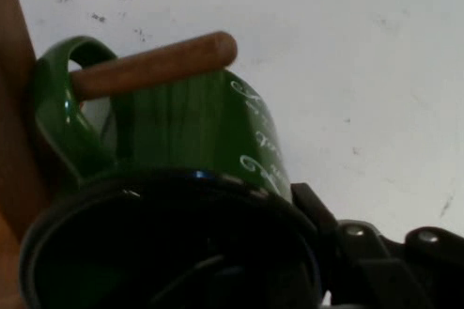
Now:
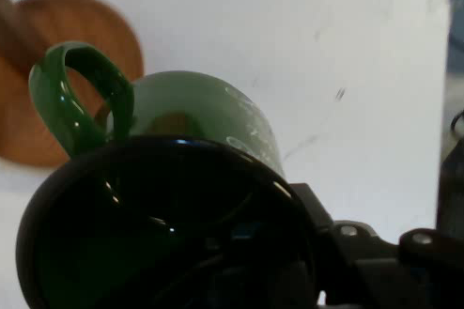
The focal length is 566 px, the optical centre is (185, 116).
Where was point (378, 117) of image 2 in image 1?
out of view
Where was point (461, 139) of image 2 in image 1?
out of view
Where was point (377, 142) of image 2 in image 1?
out of view
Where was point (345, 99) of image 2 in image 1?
out of view
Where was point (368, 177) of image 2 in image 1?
out of view
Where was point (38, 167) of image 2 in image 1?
out of view
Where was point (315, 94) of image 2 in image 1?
out of view
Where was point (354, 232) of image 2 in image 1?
on the gripper
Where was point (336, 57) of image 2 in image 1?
out of view
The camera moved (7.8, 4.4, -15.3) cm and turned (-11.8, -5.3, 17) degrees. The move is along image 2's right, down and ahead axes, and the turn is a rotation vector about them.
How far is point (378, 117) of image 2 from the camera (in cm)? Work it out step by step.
In image 1: out of view, so can't triangulate
Estimated depth: about 40.8 cm
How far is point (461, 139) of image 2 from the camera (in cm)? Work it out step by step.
In image 1: out of view, so can't triangulate
Estimated depth: about 80.4 cm
